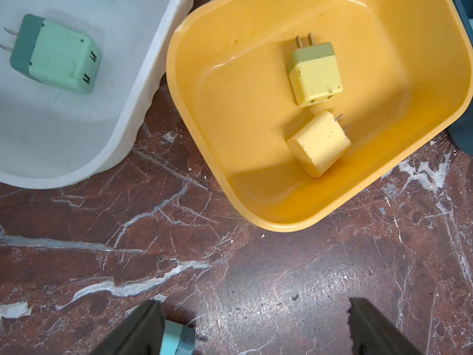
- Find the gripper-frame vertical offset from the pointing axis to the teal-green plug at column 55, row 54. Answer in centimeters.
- up by 8.1 cm
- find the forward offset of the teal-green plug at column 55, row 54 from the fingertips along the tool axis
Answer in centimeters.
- approximately 13.6 cm
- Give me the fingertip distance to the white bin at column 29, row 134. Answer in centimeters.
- approximately 22.6 cm
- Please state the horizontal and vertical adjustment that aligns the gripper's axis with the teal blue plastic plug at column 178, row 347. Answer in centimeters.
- left by 6.1 cm, down by 11.4 cm
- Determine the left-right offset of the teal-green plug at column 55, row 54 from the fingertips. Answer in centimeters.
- left by 14.8 cm
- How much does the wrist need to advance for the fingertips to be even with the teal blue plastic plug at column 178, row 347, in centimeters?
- approximately 5.2 cm
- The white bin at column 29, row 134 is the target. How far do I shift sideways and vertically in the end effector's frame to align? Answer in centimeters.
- left by 18.4 cm, up by 2.6 cm
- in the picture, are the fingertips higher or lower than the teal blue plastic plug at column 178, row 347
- higher
